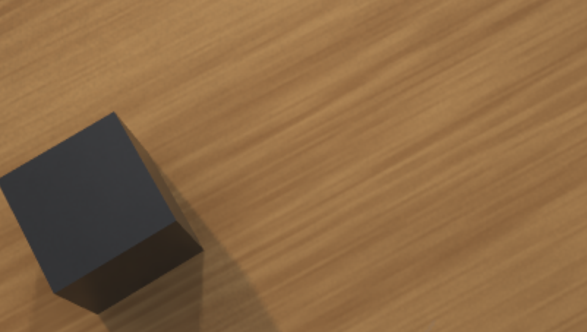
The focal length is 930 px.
**From this vantage point, how far off is point 151,65 in millimeters? Roughly is fine.**
233

**Determine the distance from the block at 98,215 to point 552,47. I need it in millimeters. Roughly is fine.**
114

**Tell me how far into the scene the block at 98,215 sits, measured from the camera. I need it in millimeters. Roughly is fine.**
192

**What's the depth of point 97,113 in this frame in millimeters? Roughly is fine.**
231

